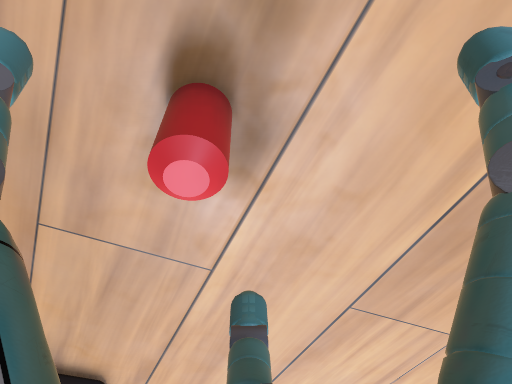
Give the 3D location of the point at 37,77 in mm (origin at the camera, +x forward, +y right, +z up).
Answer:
(192, -114, 60)

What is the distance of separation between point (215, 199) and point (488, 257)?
0.649 feet

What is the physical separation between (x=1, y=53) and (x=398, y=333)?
37.6cm

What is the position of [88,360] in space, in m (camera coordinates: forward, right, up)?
(0.378, -0.172, -0.174)

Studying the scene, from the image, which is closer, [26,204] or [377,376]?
[26,204]

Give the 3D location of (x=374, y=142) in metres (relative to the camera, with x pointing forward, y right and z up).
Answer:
(0.222, 0.071, 0.030)

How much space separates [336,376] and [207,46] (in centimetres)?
37.9

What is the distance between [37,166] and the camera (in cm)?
22.7

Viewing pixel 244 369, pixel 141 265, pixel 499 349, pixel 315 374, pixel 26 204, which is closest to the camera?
pixel 499 349

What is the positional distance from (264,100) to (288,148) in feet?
0.114

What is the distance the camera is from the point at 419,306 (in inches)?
13.00

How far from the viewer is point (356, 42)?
185 mm

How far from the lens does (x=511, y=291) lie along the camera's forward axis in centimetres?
5.4

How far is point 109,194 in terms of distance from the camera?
0.795 ft

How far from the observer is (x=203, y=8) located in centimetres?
17.4

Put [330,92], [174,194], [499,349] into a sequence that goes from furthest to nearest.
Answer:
1. [330,92]
2. [174,194]
3. [499,349]

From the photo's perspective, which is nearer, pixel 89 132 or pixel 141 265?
pixel 89 132

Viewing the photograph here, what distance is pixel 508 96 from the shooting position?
8.3cm

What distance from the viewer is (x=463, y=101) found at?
0.676 feet

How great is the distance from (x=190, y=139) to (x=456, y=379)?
126 mm

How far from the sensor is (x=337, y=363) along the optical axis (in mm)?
393

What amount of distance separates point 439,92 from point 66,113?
207 mm
